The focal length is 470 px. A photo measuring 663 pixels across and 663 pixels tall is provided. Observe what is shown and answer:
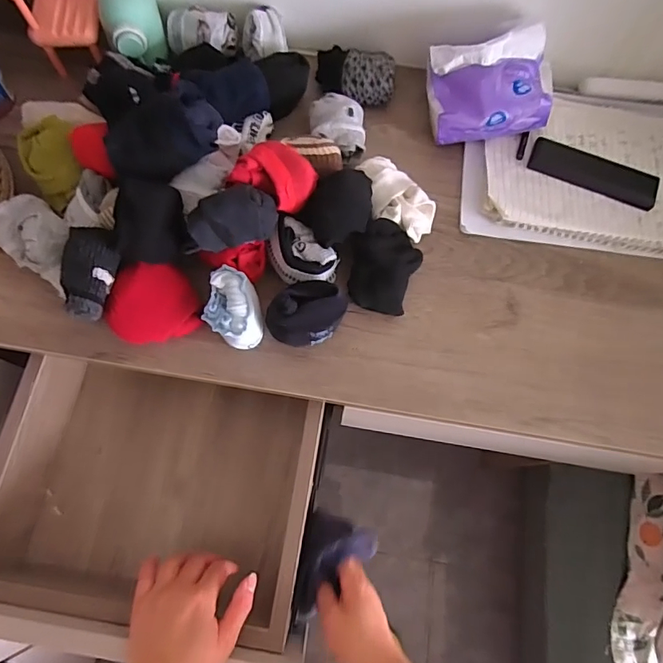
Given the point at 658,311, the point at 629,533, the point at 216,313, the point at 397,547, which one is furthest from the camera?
the point at 397,547

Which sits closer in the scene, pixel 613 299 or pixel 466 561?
pixel 613 299

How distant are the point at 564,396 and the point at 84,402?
1.792 ft

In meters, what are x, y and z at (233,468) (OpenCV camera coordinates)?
(-0.119, 0.166, 0.565)

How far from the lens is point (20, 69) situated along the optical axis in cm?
58.0

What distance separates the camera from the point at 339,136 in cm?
49.4

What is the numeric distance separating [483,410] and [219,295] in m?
0.277

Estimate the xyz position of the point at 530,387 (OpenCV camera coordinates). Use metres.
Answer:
(0.196, 0.055, 0.458)

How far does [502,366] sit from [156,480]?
0.415 m

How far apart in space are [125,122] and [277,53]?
0.216 metres

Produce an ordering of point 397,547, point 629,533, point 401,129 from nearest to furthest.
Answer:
1. point 401,129
2. point 629,533
3. point 397,547

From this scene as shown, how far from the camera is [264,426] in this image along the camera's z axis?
57.4 centimetres

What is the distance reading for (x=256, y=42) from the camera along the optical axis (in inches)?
20.56

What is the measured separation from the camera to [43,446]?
1.750ft

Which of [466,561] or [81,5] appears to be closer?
[81,5]

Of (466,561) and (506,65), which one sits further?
(466,561)

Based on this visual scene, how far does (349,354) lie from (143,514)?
12.34 inches

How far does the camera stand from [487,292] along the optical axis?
0.489m

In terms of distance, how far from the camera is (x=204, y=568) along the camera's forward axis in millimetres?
441

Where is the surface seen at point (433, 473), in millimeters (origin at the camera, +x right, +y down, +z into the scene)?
(246, 342, 1124)

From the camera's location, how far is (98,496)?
1.788 ft

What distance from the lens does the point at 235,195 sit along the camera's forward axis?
1.303 feet

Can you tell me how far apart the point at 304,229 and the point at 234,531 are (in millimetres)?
356
